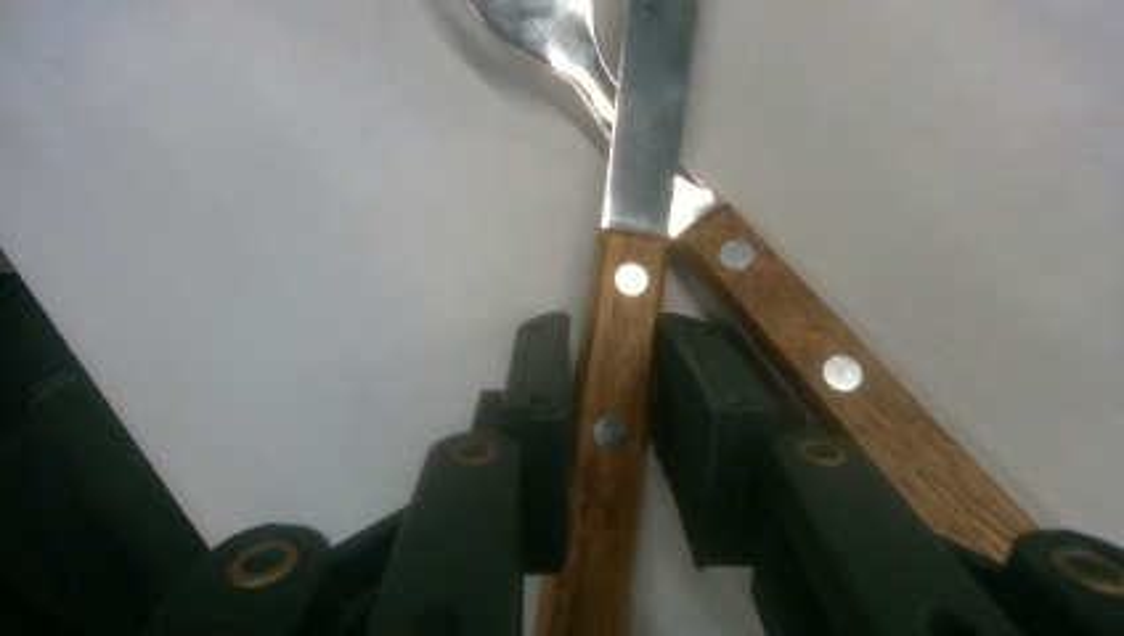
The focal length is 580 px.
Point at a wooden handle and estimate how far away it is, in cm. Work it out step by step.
Pixel: (799, 332)
Endpoints: (821, 417), (878, 362)
Size in the image = √((878 − 821)² + (417 − 362)²) = 79 px
Real size ≈ 1.3 cm
Distance = focal length × real size / size in the image = 580 × 1.3 / 79 = 9.5 cm
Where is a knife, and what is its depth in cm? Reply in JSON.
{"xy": [584, 600], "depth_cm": 8.4}
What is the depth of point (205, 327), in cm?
12.1
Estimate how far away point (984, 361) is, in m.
0.107
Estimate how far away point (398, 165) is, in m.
0.123
